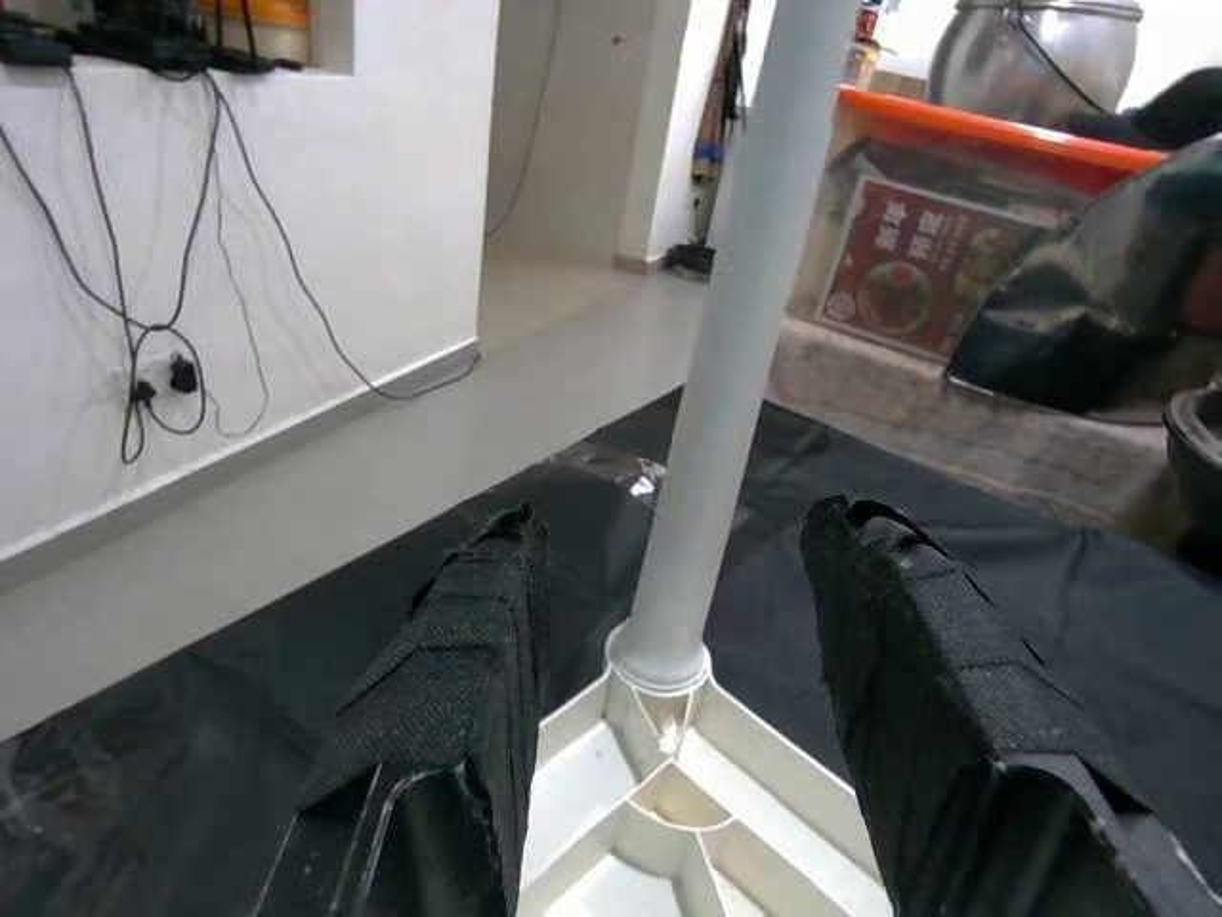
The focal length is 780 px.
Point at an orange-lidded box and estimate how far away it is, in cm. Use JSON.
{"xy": [955, 230], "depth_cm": 90.3}
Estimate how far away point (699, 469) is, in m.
0.29
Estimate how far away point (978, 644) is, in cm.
6.9
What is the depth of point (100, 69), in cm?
116.1
